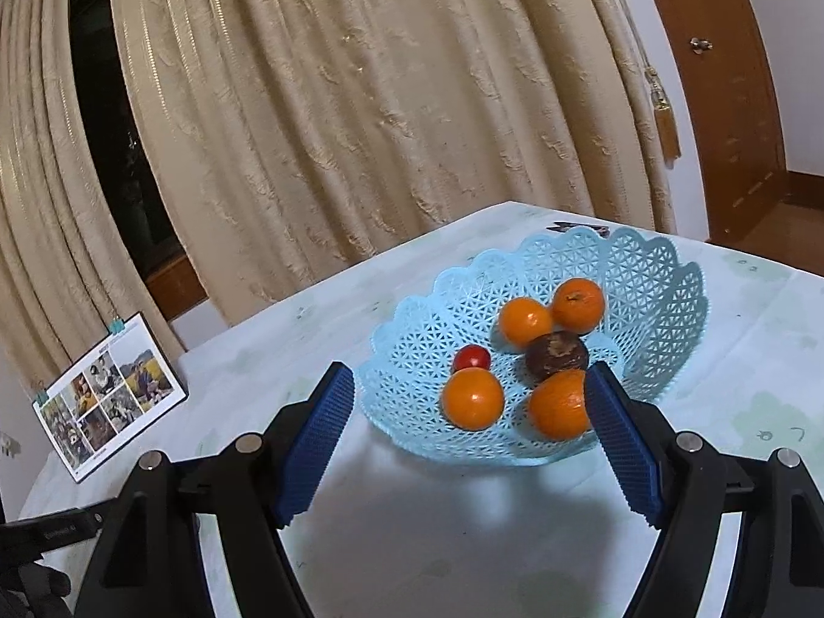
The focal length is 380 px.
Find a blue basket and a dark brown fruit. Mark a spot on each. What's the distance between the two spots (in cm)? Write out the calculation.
Blue basket: at (653, 323), depth: about 21.1 cm
Dark brown fruit: at (559, 351), depth: about 21.3 cm
Gap across the image: about 6.3 cm
Depth gap = 21.3 - 21.1 = 0.2 cm
Total distance = sqrt(gap across the image^2 + depth gap^2) = sqrt(6.3^2 + 0.2^2) = 6.3 cm
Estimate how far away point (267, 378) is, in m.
0.37
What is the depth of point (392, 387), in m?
0.22
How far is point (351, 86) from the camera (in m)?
0.69
